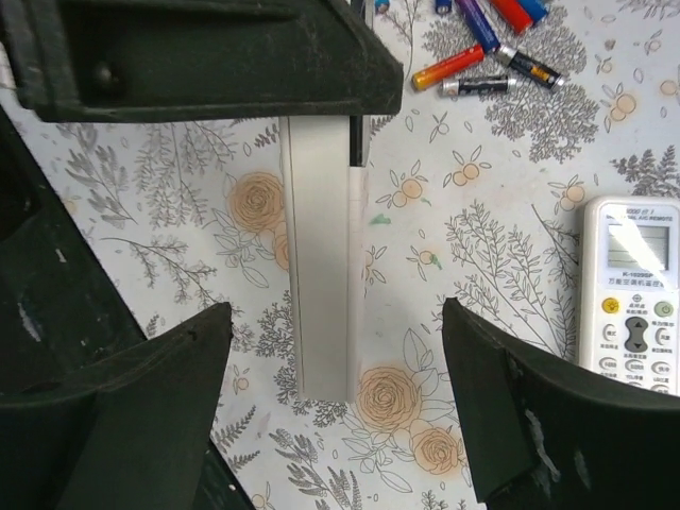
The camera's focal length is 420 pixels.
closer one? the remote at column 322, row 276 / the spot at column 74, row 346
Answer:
Looks like the remote at column 322, row 276.
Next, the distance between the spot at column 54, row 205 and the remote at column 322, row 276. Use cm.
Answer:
Somewhere around 25.4 cm.
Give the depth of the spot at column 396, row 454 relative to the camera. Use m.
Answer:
The depth is 0.248 m.
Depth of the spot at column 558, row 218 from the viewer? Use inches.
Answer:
It's about 9.5 in away.
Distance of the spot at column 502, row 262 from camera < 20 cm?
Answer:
No
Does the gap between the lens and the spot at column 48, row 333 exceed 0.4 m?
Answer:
No
